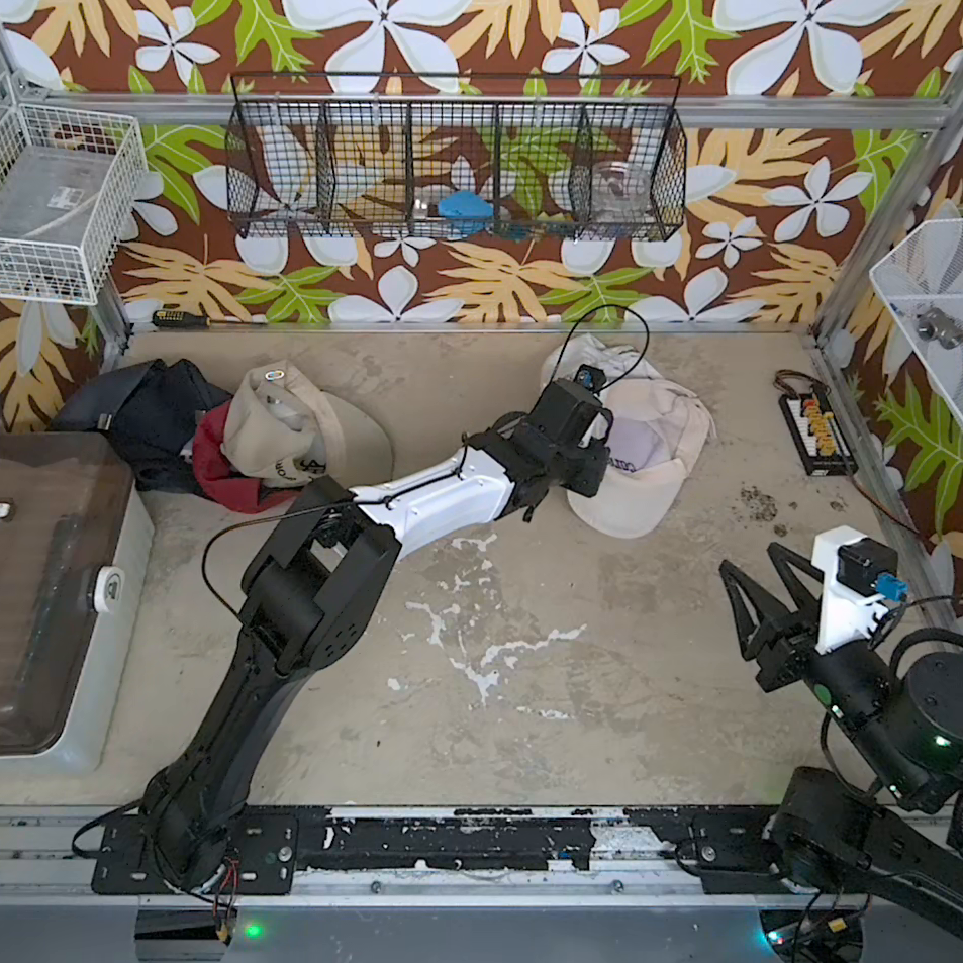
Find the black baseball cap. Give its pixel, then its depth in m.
(154, 407), 1.025 m
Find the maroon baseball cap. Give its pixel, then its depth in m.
(232, 490), 0.902 m
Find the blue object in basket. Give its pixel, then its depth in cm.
(467, 210), 96.2 cm
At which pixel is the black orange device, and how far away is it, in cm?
(821, 435), 107.5 cm
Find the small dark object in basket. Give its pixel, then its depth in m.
(932, 324), 0.865 m
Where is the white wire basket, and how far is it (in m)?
(23, 203), 0.868 m
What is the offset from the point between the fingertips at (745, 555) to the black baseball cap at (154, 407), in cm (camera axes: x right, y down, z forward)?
-66.1, -12.7, 37.4
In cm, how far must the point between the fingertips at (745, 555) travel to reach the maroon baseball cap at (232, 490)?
57.7
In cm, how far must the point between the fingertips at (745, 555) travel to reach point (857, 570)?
13.5
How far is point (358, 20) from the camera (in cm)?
87.8
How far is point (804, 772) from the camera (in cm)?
69.4
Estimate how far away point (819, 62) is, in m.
0.922
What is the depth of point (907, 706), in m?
0.470
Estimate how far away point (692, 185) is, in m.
1.041
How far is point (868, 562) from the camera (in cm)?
51.1
